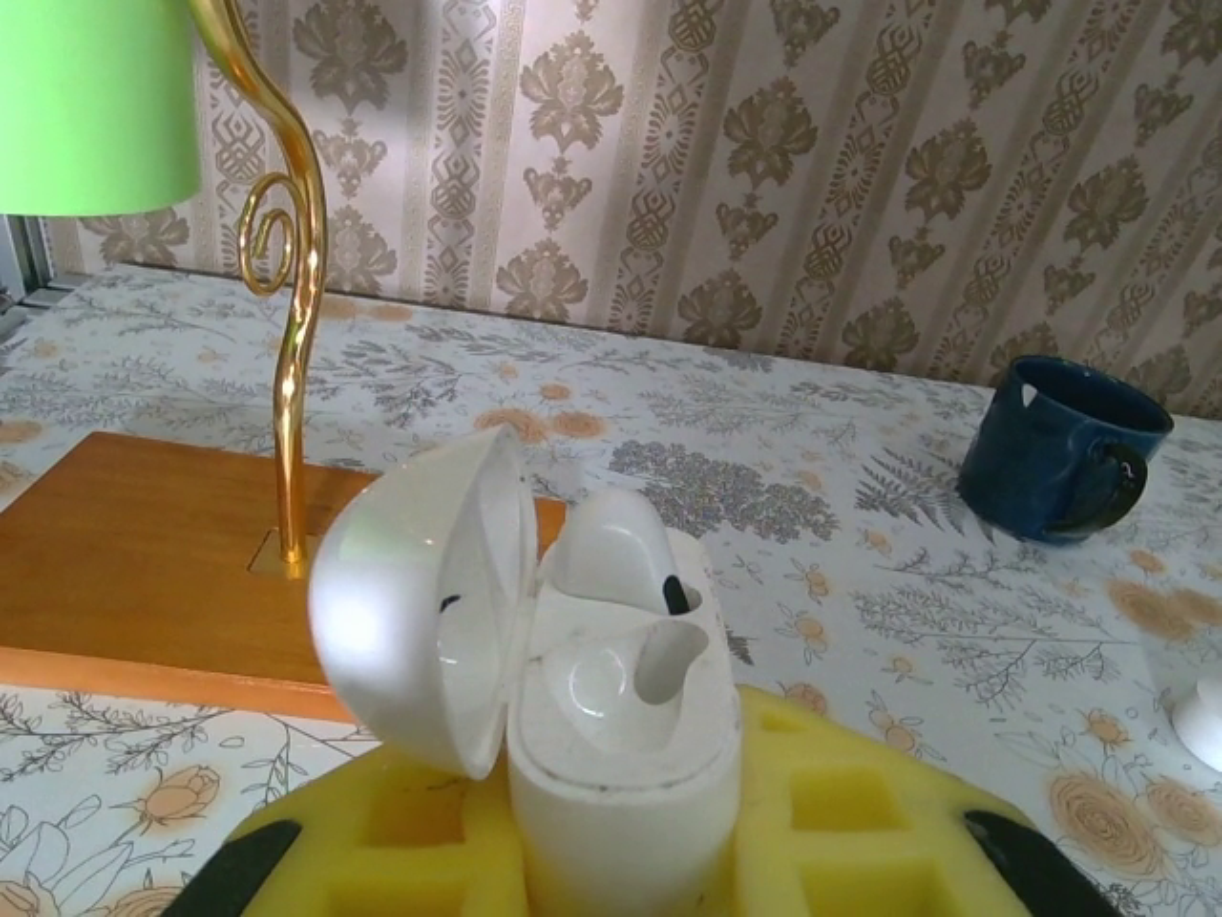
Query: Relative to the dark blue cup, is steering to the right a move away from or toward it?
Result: toward
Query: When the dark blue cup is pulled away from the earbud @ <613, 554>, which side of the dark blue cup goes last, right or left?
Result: left
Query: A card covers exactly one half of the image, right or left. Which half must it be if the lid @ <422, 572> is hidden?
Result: left
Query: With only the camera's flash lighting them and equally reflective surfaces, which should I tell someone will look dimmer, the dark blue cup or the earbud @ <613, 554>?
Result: the dark blue cup
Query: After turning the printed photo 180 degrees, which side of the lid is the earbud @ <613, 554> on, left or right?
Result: left
